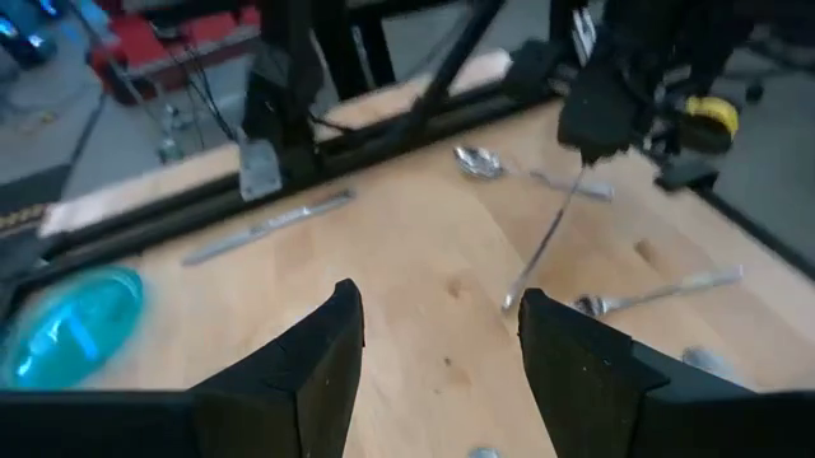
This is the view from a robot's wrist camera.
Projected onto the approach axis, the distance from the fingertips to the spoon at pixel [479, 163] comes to thirty-nine centimetres.
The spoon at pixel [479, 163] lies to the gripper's right.
